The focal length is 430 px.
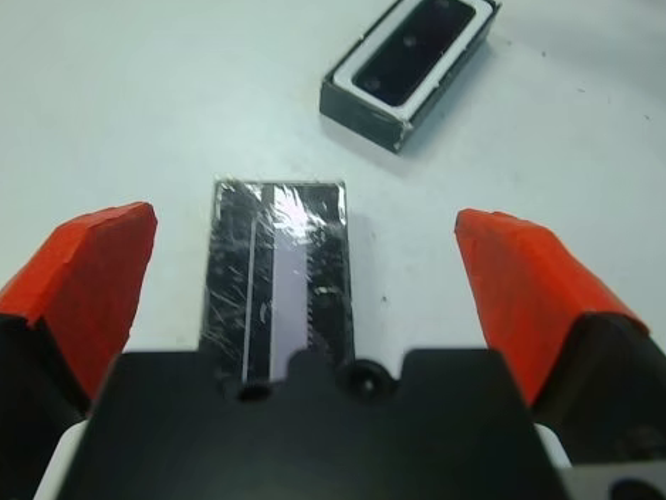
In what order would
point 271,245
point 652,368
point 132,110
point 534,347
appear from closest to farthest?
point 652,368 < point 534,347 < point 271,245 < point 132,110

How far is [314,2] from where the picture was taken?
0.815 ft

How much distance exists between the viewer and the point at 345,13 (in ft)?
0.812

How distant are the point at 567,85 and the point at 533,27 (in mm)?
45

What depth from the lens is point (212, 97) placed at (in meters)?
0.213

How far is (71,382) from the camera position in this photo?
0.078 meters

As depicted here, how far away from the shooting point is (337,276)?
0.507 ft

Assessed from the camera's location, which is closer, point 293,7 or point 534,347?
point 534,347

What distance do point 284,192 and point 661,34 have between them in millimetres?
263

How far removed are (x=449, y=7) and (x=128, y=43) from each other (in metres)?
0.170

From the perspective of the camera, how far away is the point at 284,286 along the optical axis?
0.151 meters

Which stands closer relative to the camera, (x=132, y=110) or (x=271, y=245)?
(x=271, y=245)

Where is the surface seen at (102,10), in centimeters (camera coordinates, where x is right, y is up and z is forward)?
(-12.5, 13.0, 22.6)

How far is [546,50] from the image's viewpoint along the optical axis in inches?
9.87

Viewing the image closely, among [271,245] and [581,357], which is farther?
[271,245]

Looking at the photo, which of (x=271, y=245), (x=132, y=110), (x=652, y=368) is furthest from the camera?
(x=132, y=110)

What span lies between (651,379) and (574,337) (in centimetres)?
1.4

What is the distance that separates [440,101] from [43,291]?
0.679ft

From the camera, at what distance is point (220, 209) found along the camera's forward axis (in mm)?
160

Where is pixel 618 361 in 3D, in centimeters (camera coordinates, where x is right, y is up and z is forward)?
(4.7, -1.8, 7.3)

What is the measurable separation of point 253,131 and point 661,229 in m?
0.199

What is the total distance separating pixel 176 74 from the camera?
0.705 ft

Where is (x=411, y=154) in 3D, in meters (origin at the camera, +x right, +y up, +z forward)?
(0.038, 0.047, 0.212)
